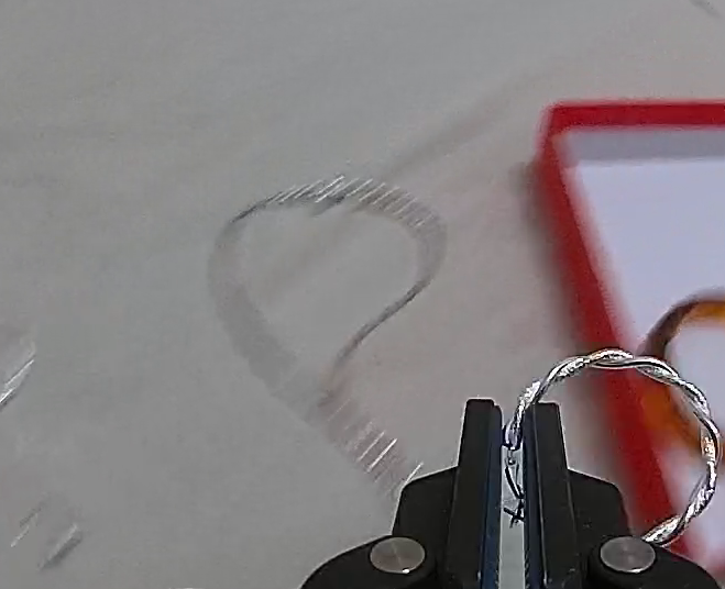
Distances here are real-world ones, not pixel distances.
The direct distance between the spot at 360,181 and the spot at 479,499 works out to 22.6 cm.
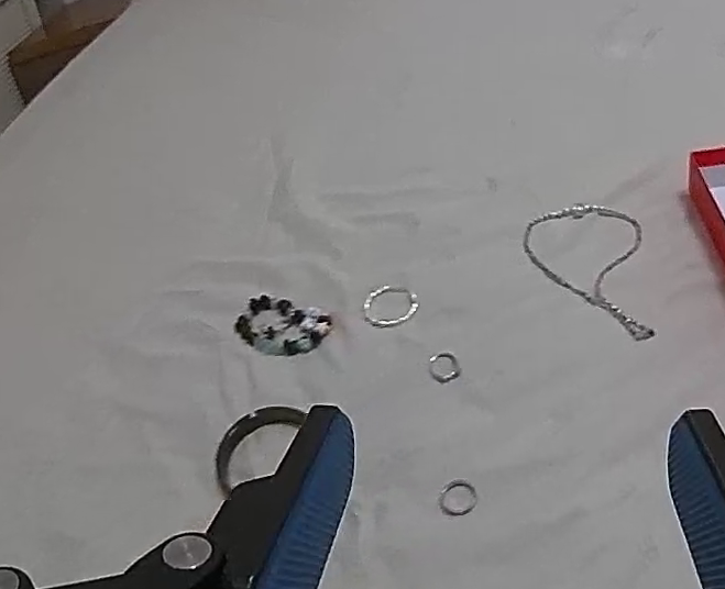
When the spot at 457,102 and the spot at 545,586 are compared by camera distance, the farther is the spot at 457,102.
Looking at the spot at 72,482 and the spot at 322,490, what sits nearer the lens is the spot at 322,490.
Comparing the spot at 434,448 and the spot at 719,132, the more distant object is the spot at 719,132.
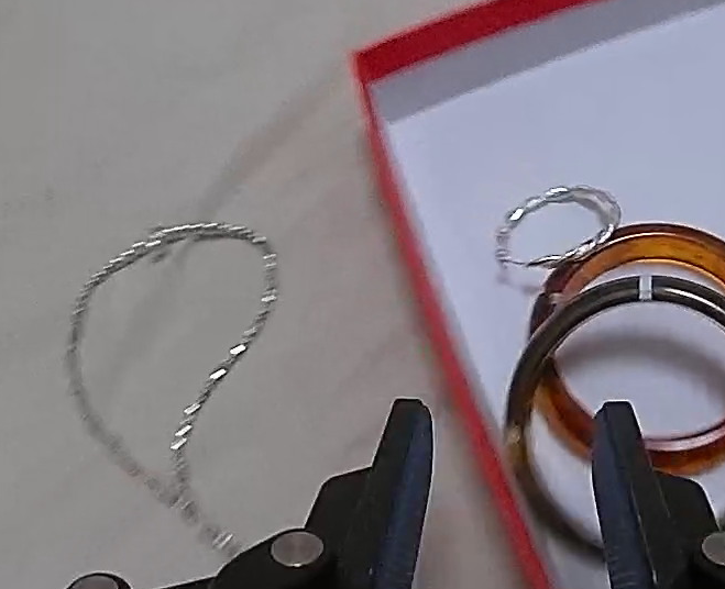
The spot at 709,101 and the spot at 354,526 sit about 20.1 cm from each other.
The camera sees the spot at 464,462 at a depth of 18.5 cm.
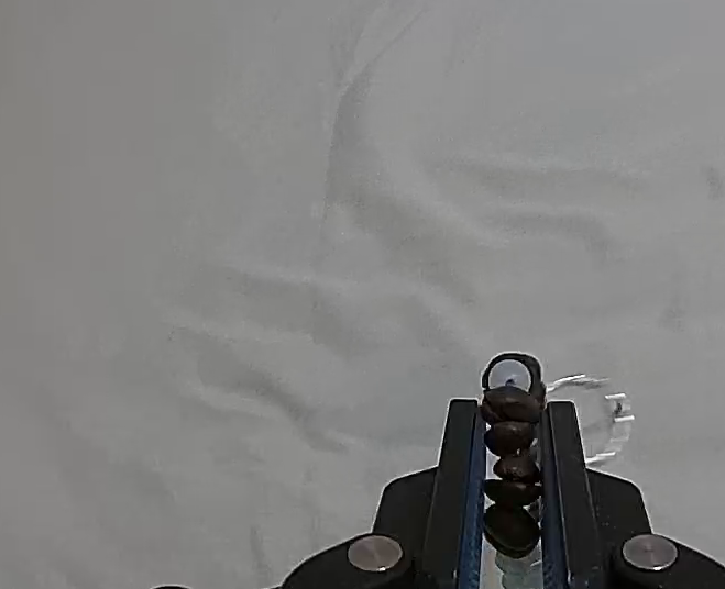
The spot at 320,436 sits 26.7 cm from the camera.
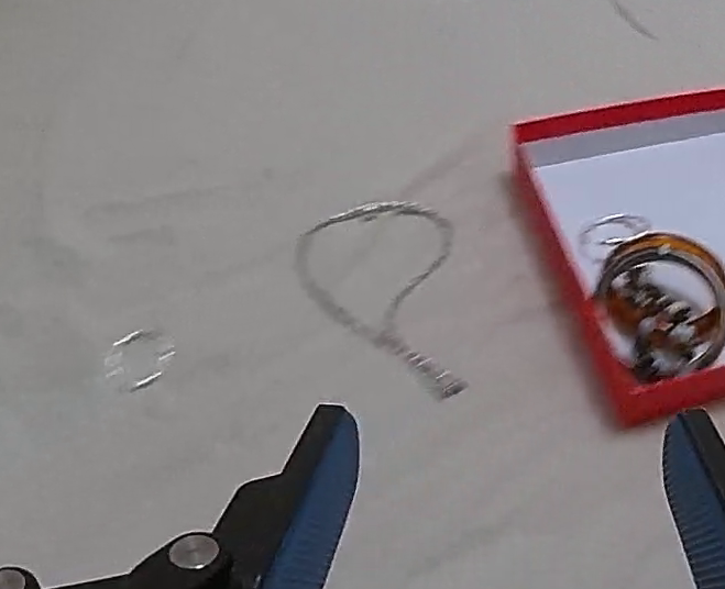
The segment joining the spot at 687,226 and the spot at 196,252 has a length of 31.2 cm.
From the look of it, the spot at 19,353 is 40.2 cm from the camera.
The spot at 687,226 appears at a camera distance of 38.0 cm.
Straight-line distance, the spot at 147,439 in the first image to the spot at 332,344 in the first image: 7.9 cm.
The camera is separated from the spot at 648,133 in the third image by 21.4 cm.
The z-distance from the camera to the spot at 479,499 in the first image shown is 9.3 cm.
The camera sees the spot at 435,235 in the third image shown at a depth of 22.3 cm.
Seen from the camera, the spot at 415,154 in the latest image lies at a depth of 46.3 cm.
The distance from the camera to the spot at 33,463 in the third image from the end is 23.3 cm.
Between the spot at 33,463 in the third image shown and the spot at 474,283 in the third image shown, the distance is 17.8 cm.
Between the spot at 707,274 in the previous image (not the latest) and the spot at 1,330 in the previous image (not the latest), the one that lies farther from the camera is the spot at 1,330 in the previous image (not the latest).
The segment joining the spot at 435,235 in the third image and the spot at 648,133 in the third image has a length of 8.2 cm.
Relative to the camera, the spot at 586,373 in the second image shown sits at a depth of 40.2 cm.
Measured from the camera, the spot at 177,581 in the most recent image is 7.8 cm away.
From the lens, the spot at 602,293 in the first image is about 23.2 cm away.
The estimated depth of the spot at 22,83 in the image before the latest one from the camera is 50.6 cm.
